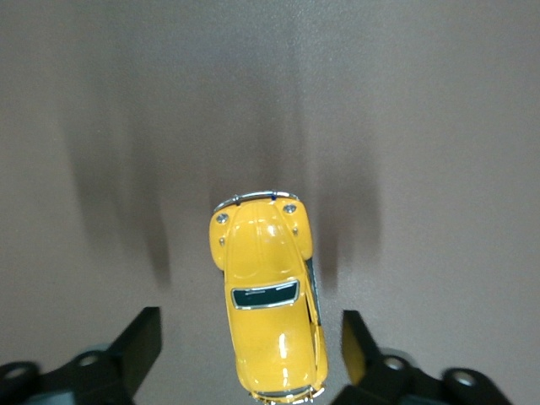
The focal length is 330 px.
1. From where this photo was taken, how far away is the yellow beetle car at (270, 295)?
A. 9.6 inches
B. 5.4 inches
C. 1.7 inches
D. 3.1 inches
B
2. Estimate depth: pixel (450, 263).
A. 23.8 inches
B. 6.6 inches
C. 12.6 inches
B
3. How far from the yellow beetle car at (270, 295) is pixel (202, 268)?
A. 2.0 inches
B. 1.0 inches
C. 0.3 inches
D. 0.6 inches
A
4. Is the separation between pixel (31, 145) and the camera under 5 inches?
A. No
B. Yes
A
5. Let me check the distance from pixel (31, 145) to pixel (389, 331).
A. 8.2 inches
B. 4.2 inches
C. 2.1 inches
A
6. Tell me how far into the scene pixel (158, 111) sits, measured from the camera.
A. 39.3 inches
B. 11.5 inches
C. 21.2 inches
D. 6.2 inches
D
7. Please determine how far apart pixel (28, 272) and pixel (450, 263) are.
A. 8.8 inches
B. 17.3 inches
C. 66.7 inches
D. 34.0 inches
A
